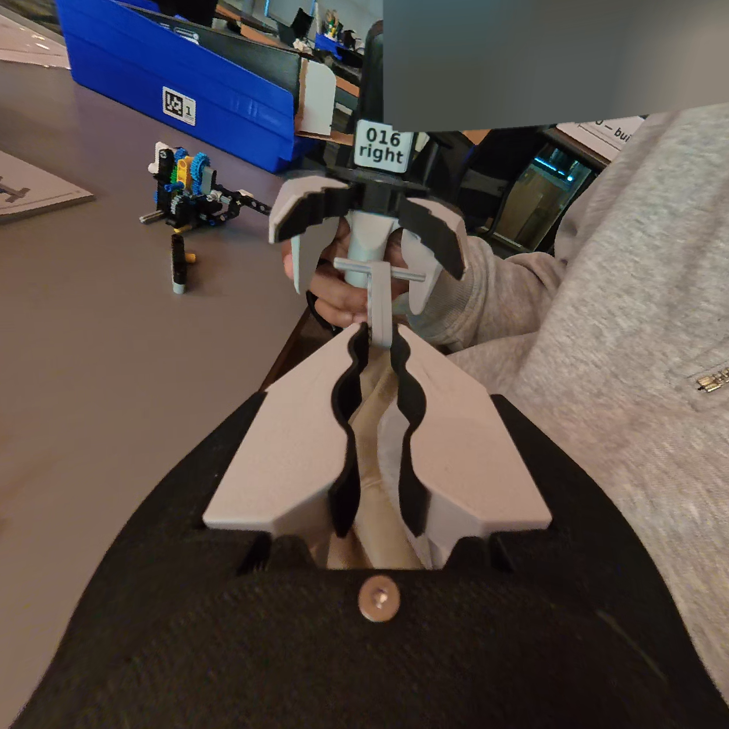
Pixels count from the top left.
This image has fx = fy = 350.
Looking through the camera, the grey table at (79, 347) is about 19.4 centimetres away.
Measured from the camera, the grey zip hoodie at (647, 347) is 13.7 centimetres away.
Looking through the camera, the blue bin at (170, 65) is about 43.6 centimetres away.
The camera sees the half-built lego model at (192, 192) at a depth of 32.2 centimetres.
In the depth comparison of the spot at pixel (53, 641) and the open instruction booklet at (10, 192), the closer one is the spot at pixel (53, 641).
